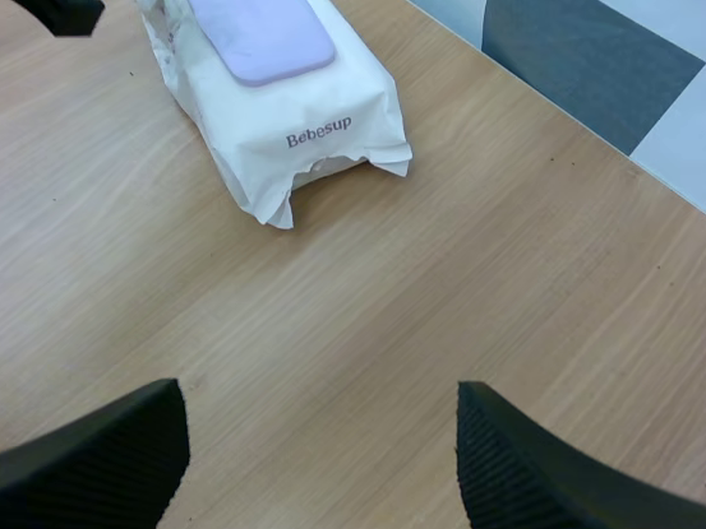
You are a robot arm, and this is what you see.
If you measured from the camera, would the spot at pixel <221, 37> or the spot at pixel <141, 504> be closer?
The spot at pixel <141, 504>.
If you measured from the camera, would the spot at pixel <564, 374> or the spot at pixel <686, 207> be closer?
The spot at pixel <564, 374>.
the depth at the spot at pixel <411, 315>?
305 mm.
